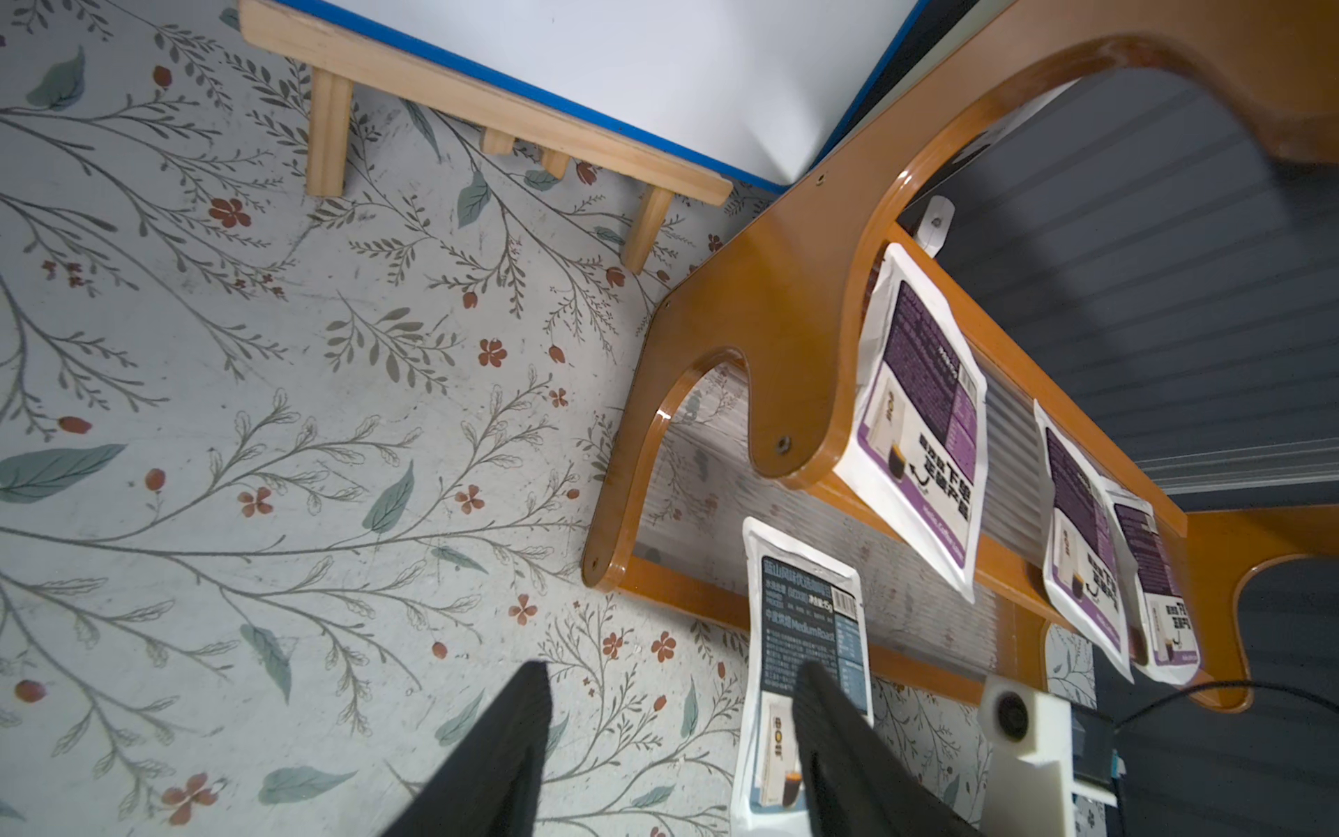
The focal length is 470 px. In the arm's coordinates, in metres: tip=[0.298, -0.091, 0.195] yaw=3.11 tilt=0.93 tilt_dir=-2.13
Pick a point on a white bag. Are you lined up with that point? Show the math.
White bag: at (913, 460)
Spot straight below the gripper: (467, 616)
Error right in the picture ≈ 0.123 m
Error up in the picture ≈ 0.059 m
Picture right, in the arm's axes = (cos(yaw), sin(yaw)) = (cos(3.11), sin(3.11)) = (-1.000, 0.032)
Picture up, in the arm's axes = (-sin(yaw), cos(yaw)) = (-0.032, -1.000)
Move = error right × picture right + error up × picture up = 0.123 × (-1.000, 0.032) + 0.059 × (-0.032, -1.000) = (-0.125, -0.055) m
Goal = tip + move = (0.298, -0.091) + (-0.125, -0.055) = (0.173, -0.146) m
Length of the move = √((-0.125)² + (-0.055)²) = 0.137 m
Lined up (within 0.02 m)? 0.137 ≥ 0.02, so no
